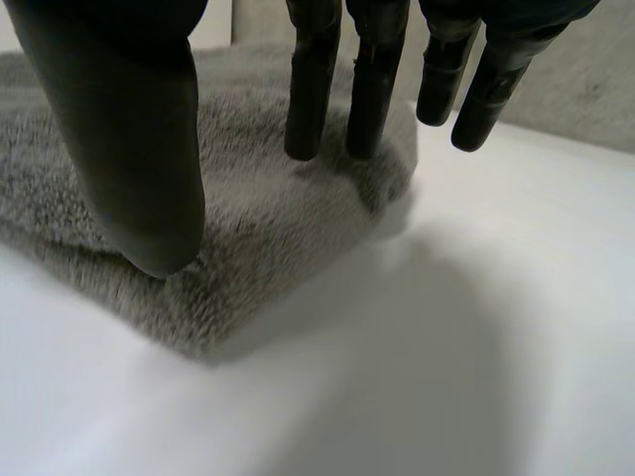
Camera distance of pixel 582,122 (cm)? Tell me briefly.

Measured from the camera, pixel 582,122 is 59.0cm away.

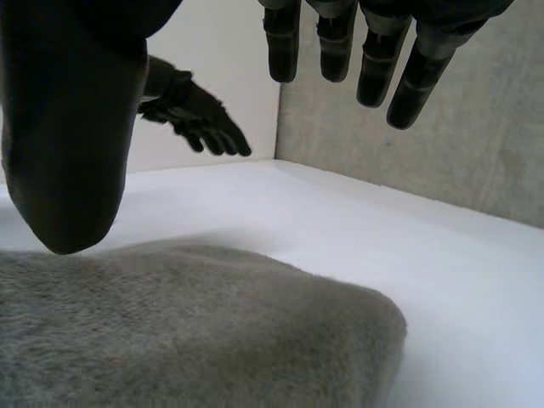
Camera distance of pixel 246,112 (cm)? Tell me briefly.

Measured from the camera, pixel 246,112 is 91.2cm away.

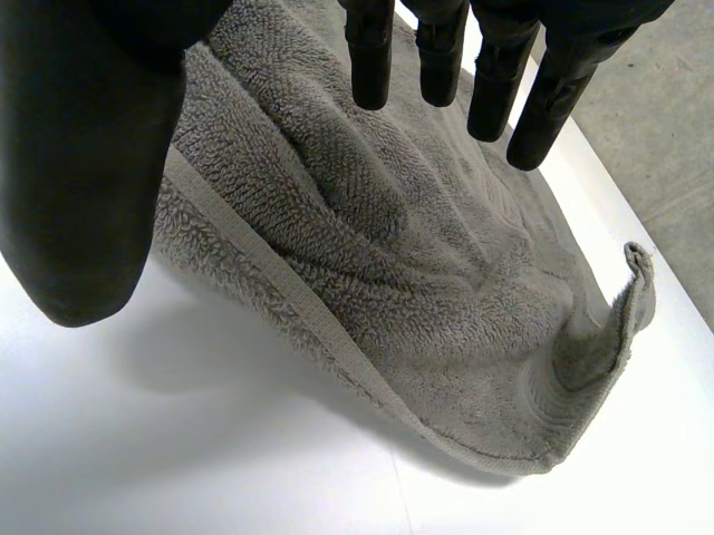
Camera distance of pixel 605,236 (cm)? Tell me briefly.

Measured from the camera, pixel 605,236 is 47.8cm away.

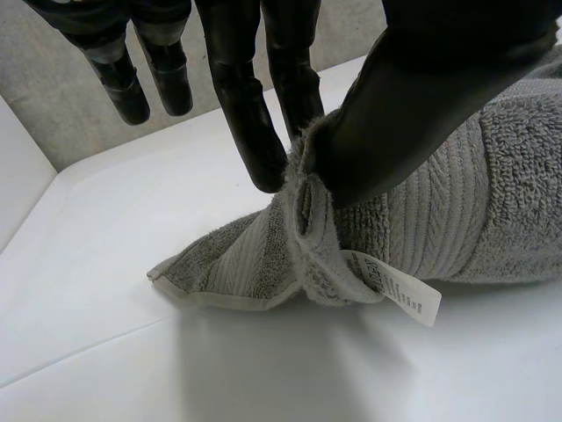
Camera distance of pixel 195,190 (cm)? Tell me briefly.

Measured from the camera, pixel 195,190 is 40.9cm away.

